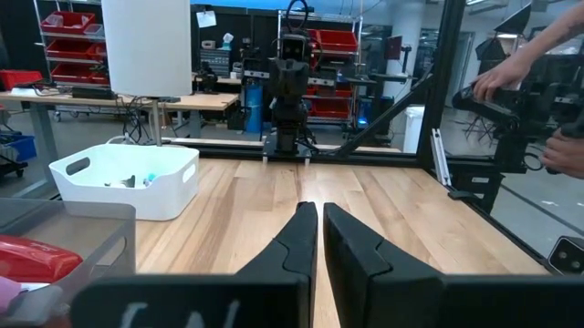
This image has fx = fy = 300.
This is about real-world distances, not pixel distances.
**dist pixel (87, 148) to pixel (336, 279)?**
3.92m.

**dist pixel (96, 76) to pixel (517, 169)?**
3.58m.

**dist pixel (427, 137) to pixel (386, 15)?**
4.32m.

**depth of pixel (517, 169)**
0.79m.

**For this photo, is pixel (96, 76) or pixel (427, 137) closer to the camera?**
Pixel (427, 137).

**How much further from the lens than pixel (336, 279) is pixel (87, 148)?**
3.16m.

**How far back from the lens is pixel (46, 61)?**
4.14m.

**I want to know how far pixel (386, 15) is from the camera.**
4.34m.

